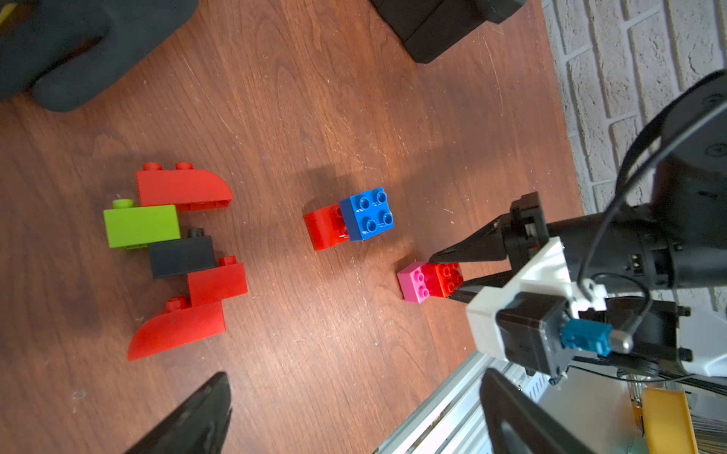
**Question:** Would you say the pink lego brick at (x=415, y=290) is to the left of my fingertips? Return JSON.
**Answer:** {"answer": false}

**Question:** From the gripper's fingertips, which is farther away: the blue brick at (x=364, y=209) or the green brick at (x=137, y=226)? Return JSON.
**Answer:** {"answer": "green brick"}

**Question:** To head to the blue brick at (x=364, y=209), should the pink lego brick at (x=415, y=290) move down or up in the image? Return JSON.
**Answer:** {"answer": "up"}

**Question:** When the green brick at (x=137, y=226) is moved over to the pink lego brick at (x=415, y=290), does it end up farther from the camera or closer to it? Return JSON.
**Answer:** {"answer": "farther"}

